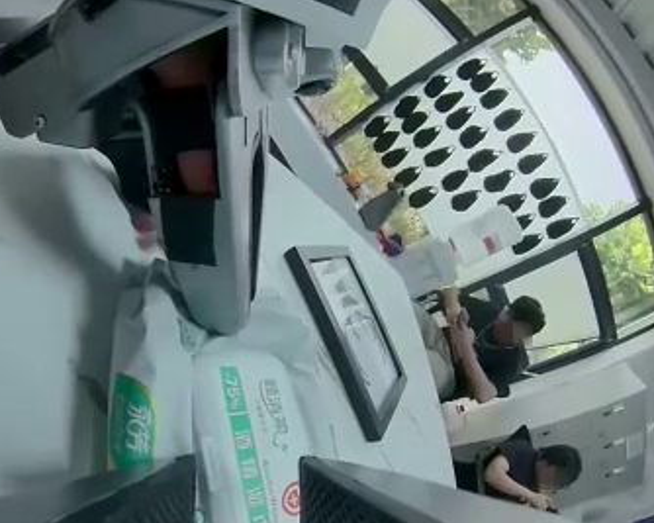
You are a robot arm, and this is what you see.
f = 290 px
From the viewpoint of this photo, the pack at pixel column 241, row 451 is 4.1 in away.
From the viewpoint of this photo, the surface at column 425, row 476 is 13.9 in away.
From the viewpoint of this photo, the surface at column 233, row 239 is 4.1 in away.
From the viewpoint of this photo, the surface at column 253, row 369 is 5.5 in away.
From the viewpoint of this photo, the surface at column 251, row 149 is 4.4 in away.
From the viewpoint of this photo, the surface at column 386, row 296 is 20.9 in away.
